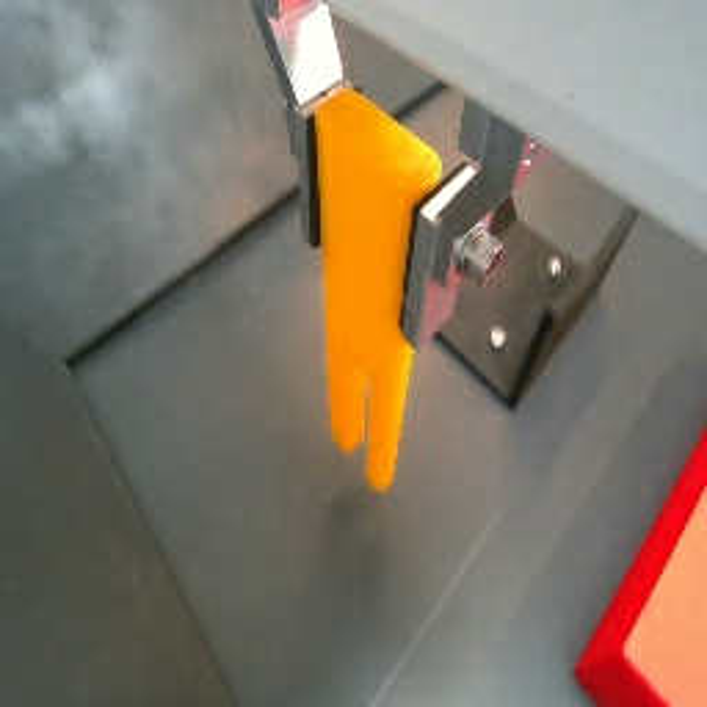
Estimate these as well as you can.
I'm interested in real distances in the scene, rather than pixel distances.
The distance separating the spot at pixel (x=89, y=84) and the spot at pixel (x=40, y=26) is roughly 0.036 m.
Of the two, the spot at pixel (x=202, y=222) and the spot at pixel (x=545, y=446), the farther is the spot at pixel (x=202, y=222).
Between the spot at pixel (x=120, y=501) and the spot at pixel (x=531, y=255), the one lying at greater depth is the spot at pixel (x=531, y=255).
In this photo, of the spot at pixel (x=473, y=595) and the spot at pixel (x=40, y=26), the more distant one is the spot at pixel (x=40, y=26).
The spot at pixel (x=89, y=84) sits 0.300 m from the camera.
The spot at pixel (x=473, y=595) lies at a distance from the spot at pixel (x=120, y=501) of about 0.202 m.
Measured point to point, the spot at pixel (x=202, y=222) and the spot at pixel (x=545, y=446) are 0.275 m apart.
